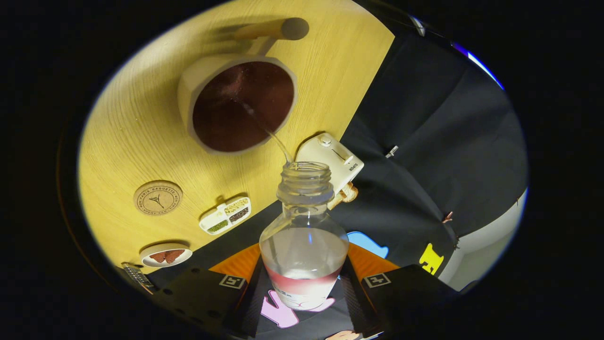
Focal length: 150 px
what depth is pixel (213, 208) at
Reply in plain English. Roughly 31.6 cm from the viewpoint.
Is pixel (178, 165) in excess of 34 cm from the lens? Nope
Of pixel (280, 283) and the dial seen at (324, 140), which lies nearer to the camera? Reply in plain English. Pixel (280, 283) is closest.
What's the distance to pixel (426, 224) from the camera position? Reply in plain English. The depth is 76.1 cm.
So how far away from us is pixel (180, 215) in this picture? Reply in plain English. The camera is 23.1 cm from pixel (180, 215).
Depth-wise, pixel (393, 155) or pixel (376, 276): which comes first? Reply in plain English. Pixel (376, 276), it seems.
